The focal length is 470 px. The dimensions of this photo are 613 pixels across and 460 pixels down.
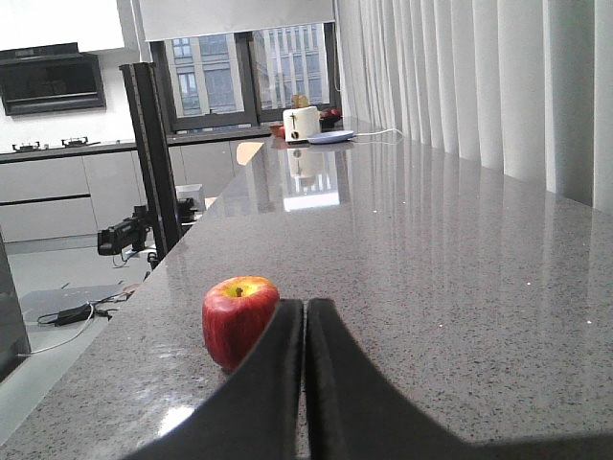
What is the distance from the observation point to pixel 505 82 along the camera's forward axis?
961 millimetres

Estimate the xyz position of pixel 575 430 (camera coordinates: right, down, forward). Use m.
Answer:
(0.160, 0.128, 0.281)

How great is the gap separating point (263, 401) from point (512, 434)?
0.871 ft

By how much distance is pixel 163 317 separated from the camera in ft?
1.649

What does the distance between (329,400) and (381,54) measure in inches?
97.39

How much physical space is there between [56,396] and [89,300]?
2817 millimetres

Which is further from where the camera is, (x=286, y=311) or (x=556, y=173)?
(x=556, y=173)

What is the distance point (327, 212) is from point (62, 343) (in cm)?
206.1

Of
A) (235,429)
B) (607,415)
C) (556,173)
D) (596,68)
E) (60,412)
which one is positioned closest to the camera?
(235,429)

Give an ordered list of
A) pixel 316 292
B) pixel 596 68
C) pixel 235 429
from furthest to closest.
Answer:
1. pixel 596 68
2. pixel 316 292
3. pixel 235 429

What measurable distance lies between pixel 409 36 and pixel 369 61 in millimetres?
1023

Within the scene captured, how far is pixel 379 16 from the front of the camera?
7.540 ft

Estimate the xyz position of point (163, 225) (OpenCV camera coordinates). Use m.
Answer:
(-0.652, 0.054, 2.180)

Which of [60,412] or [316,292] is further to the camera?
[316,292]

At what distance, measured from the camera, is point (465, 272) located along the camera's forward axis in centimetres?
52.9

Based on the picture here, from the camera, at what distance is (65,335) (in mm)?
2473

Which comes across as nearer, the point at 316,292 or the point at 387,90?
the point at 316,292

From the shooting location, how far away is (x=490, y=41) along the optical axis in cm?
104.2

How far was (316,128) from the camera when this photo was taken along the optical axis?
7.712 feet

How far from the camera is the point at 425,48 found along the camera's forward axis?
5.116 ft

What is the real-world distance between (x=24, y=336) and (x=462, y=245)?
2.357 metres

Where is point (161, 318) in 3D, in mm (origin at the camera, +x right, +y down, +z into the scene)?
(-151, 110, 501)

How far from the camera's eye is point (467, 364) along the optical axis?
14.10 inches
